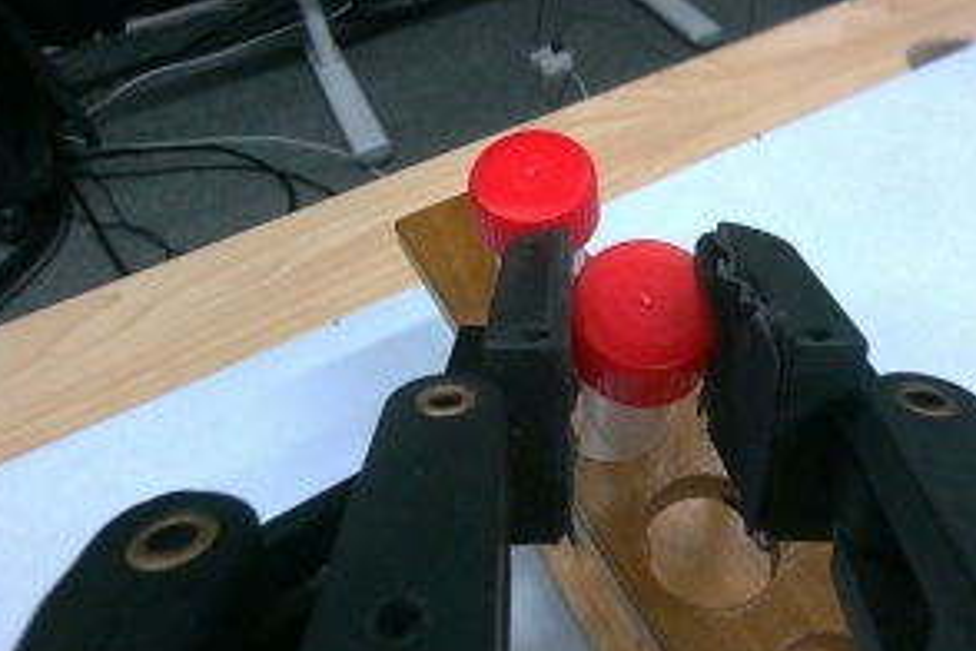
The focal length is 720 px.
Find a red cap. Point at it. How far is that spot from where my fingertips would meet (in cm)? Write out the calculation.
Where the fingertips would meet: at (635, 311), depth ≈ 11.4 cm
Red cap: at (645, 337), depth ≈ 9.0 cm
Ahead = object depth - fingertip depth = 9.0 - 11.4 = -2.4 cm
Right of the fingertips ≈ -0.1 cm
Down from the fingertips ≈ 0.2 cm
Straight-line distance = sqrt(ahead^2 + right^2 + down^2) = sqrt((-2.4)^2 + (-0.1)^2 + 0.2^2) = 2.4 cm
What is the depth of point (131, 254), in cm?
122.7
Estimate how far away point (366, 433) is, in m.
0.238
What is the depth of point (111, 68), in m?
1.664
